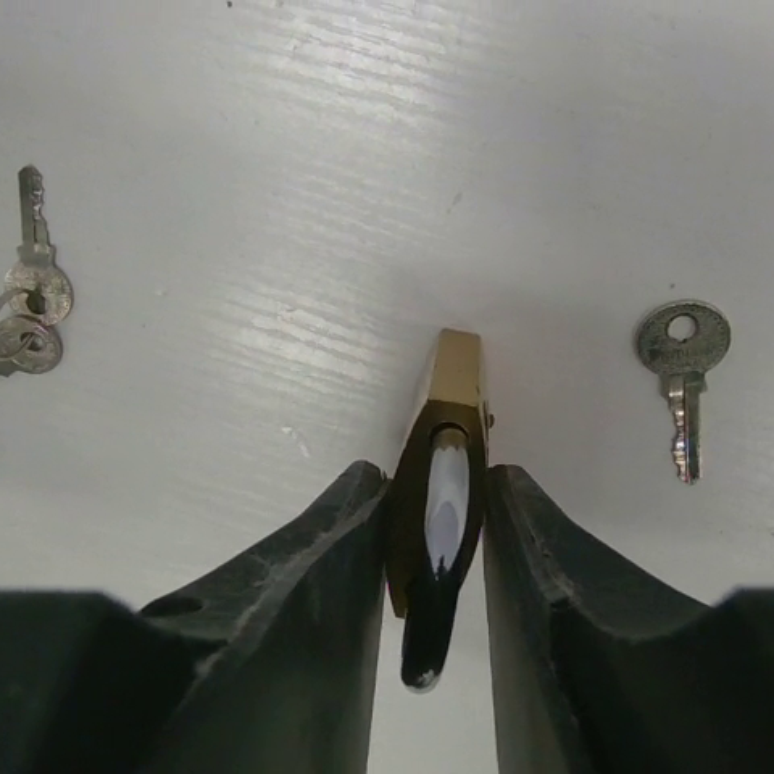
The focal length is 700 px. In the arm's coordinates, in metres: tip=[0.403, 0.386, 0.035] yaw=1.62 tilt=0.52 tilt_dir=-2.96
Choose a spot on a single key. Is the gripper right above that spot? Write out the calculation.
Single key: pixel (682, 381)
Where the gripper would land: (434, 469)
Error right in the picture ≈ 0.054 m
Error up in the picture ≈ 0.016 m
Picture right, in the arm's axes = (cos(yaw), sin(yaw)) = (cos(1.62), sin(1.62)) = (-0.049, 0.999)
Picture up, in the arm's axes = (-sin(yaw), cos(yaw)) = (-0.999, -0.049)
Move = error right × picture right + error up × picture up = 0.054 × (-0.049, 0.999) + 0.016 × (-0.999, -0.049) = (-0.019, 0.053) m
New position = tip + move = (0.403, 0.386) + (-0.019, 0.053) = (0.384, 0.439) m
Length of the move = √((-0.019)² + 0.053²) = 0.056 m
Lined up (within 0.02 m)? 0.056 ≥ 0.02, so no
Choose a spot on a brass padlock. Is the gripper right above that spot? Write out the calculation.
Brass padlock: pixel (452, 374)
Where the gripper would land: (434, 469)
Error right in the picture ≈ 0.004 m
Error up in the picture ≈ 0.025 m
Picture right, in the arm's axes = (cos(yaw), sin(yaw)) = (cos(1.62), sin(1.62)) = (-0.049, 0.999)
Picture up, in the arm's axes = (-sin(yaw), cos(yaw)) = (-0.999, -0.049)
Move = error right × picture right + error up × picture up = 0.004 × (-0.049, 0.999) + 0.025 × (-0.999, -0.049) = (-0.025, 0.003) m
New position = tip + move = (0.403, 0.386) + (-0.025, 0.003) = (0.378, 0.389) m
Length of the move = √((-0.025)² + 0.003²) = 0.025 m
Lined up (within 0.02 m)? 0.025 ≥ 0.02, so no
